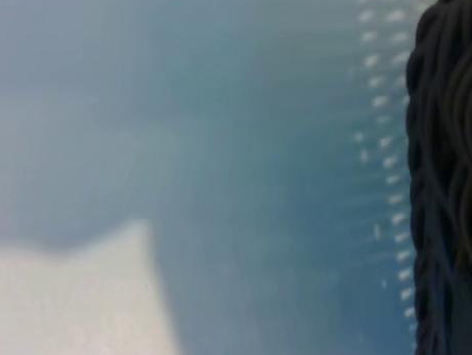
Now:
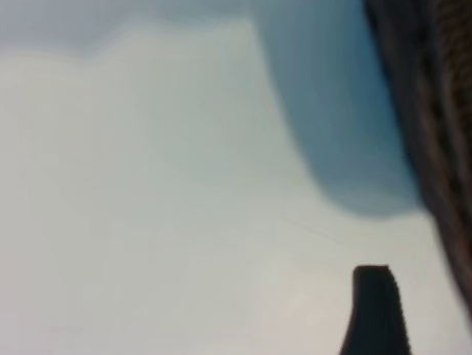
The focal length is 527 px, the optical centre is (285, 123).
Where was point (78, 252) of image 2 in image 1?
out of view
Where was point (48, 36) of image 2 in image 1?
out of view
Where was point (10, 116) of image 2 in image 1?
out of view
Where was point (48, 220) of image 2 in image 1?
out of view
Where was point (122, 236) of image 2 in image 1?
out of view
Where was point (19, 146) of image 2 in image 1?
out of view
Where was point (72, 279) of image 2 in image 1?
out of view
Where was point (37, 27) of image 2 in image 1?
out of view
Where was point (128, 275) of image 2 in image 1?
out of view
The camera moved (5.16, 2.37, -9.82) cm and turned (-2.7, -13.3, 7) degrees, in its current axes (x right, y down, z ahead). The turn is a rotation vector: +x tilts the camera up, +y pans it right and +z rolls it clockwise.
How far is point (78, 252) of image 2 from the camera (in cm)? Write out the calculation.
Same point in image 1: out of view, so can't triangulate
Depth by eye: about 22.5 cm
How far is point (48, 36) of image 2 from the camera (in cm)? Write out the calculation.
Same point in image 1: out of view, so can't triangulate
Depth by eye: about 21.8 cm
